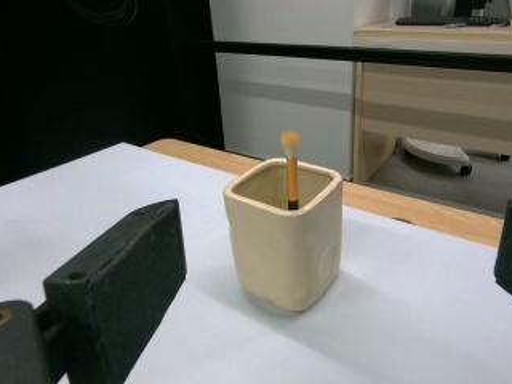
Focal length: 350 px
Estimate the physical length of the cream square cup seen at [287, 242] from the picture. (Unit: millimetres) Along its longest axis, the cream square cup seen at [287, 242] measures 131 mm.
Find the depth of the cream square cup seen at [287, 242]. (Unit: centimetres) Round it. The cream square cup seen at [287, 242] lies at roughly 26 cm from the camera.
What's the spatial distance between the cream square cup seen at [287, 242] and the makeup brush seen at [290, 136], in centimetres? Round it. The vector from the cream square cup seen at [287, 242] to the makeup brush seen at [290, 136] has a length of 8 cm.
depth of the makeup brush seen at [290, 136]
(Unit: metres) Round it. Along the camera's viewing axis, the makeup brush seen at [290, 136] is 0.22 m out.
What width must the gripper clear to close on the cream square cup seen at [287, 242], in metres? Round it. To fit around the cream square cup seen at [287, 242], the fingers should spread 0.09 m.
